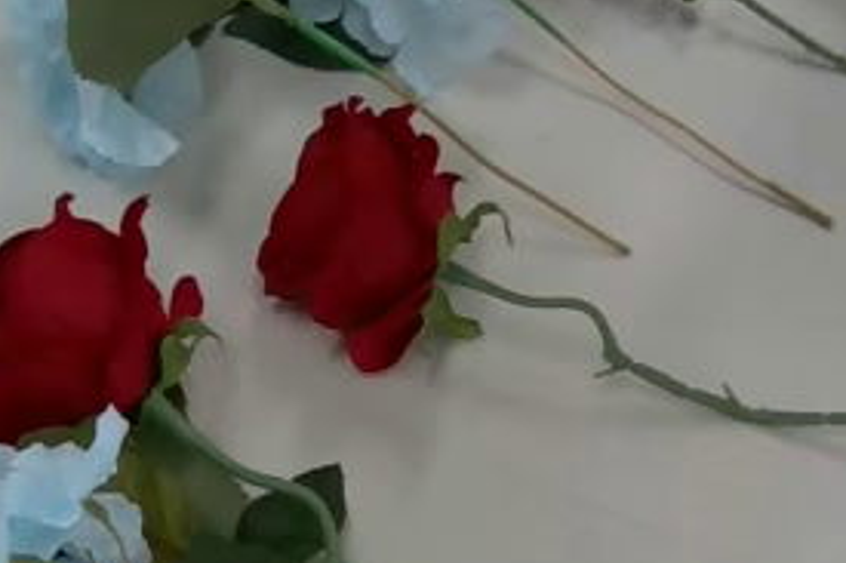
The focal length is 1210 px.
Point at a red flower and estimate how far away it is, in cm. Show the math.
Pixel: (66, 321)
Endpoints: (13, 238), (117, 408)
Apparent size = √((117 - 13)² + (408 - 238)²) = 199 px
True size ≈ 5.8 cm
Distance = focal length × true size / apparent size = 1210 × 5.8 / 199 = 35.3 cm
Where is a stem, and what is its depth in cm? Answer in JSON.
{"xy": [616, 355], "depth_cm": 48.5}
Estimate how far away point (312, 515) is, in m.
0.40
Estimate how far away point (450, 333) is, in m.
0.47
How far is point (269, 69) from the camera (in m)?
0.52
